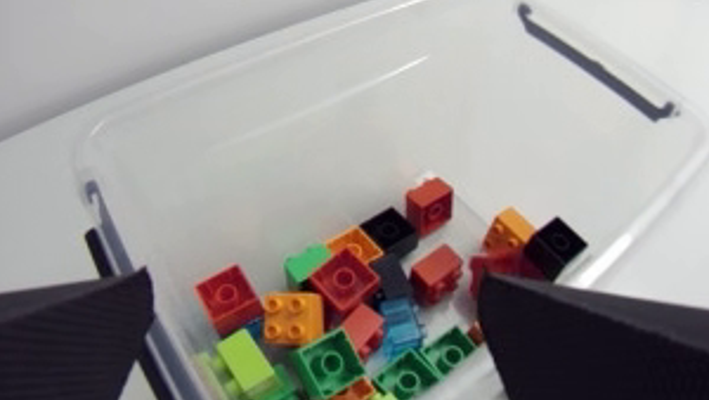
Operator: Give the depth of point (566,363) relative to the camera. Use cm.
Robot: 7.7 cm
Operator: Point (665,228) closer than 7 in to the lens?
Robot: No
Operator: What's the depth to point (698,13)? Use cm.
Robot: 69.2 cm
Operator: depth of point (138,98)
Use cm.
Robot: 50.5 cm
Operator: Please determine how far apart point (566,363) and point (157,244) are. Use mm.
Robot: 245 mm
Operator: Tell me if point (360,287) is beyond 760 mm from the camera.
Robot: No
